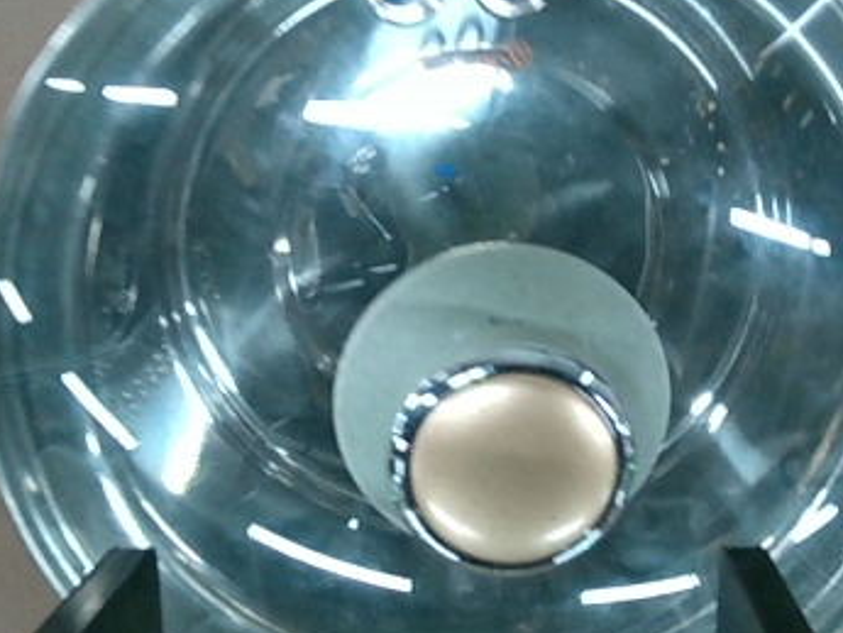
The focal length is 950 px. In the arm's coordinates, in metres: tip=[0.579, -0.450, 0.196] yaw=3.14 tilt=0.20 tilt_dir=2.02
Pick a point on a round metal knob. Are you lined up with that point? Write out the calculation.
Round metal knob: pixel (511, 458)
Where the gripper would land: (440, 527)
Offset right in the picture ≈ 0.014 m
Offset up in the picture ≈ 0.013 m
Picture right, in the arm's axes = (cos(yaw), sin(yaw)) = (cos(3.14), sin(3.14)) = (-1.000, 0.002)
Picture up, in the arm's axes = (-sin(yaw), cos(yaw)) = (-0.002, -1.000)
Move = offset right × picture right + offset up × picture up = 0.014 × (-1.000, 0.002) + 0.013 × (-0.002, -1.000) = (-0.014, -0.013) m
Target = tip + move = (0.579, -0.450) + (-0.014, -0.013) = (0.565, -0.463) m
Length of the move = √((-0.014)² + (-0.013)²) = 0.019 m
Lined up (within 0.02 m)? 0.019 < 0.02, so yes
